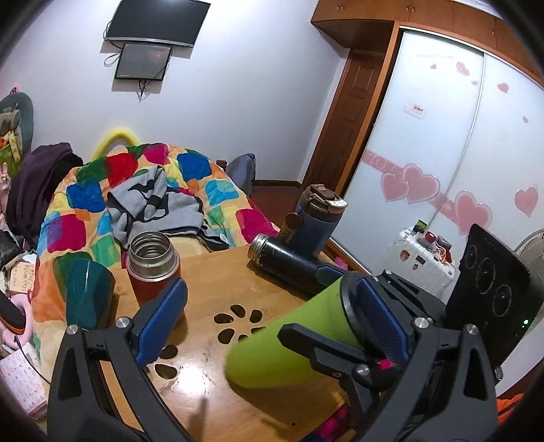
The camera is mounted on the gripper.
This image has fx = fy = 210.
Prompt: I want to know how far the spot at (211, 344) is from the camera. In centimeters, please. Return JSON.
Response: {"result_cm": 22.9}

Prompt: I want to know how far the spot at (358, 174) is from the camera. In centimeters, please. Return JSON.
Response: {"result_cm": 148.7}

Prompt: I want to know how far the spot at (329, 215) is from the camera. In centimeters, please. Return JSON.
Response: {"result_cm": 33.9}

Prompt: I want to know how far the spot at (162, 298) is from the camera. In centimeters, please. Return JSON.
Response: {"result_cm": 8.6}

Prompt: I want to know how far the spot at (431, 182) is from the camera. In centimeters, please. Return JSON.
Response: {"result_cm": 104.3}

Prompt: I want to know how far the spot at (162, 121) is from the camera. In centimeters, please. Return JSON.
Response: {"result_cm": 142.7}

